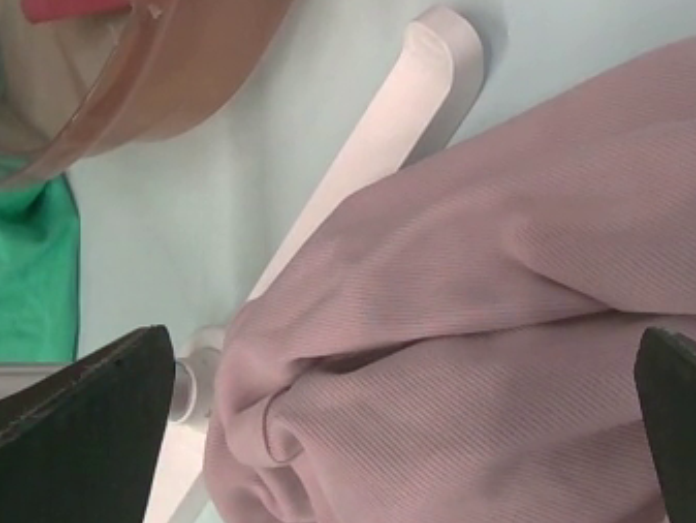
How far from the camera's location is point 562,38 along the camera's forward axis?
293mm

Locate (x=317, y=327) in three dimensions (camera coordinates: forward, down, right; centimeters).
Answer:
(26.9, 2.2, -1.0)

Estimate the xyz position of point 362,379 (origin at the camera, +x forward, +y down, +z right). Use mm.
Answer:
(250, 36, 5)

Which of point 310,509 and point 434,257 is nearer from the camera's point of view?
point 434,257

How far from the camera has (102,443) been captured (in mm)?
120

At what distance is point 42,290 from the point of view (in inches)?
17.91

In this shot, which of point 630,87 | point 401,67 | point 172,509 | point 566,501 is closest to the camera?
point 566,501

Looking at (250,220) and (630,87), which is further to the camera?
(250,220)

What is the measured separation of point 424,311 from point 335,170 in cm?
9.9

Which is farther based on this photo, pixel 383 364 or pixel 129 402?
pixel 383 364

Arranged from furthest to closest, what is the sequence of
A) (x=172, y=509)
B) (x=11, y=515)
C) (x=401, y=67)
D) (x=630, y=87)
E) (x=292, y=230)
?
(x=172, y=509) → (x=292, y=230) → (x=401, y=67) → (x=630, y=87) → (x=11, y=515)

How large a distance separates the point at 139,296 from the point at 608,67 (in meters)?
0.26

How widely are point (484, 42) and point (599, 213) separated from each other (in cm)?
11.3

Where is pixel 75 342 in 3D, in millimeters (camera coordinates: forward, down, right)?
(456, 44, -149)

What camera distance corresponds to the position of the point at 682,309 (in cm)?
21.1

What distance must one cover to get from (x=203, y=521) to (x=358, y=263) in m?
0.19

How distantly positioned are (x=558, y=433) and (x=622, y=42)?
0.14 metres

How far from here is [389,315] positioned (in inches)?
10.02

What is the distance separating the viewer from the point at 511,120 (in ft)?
0.89

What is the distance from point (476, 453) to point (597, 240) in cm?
7.0

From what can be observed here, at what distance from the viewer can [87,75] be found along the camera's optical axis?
1.386 ft

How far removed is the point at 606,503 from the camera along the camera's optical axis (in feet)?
0.71

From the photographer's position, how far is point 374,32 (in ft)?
1.14
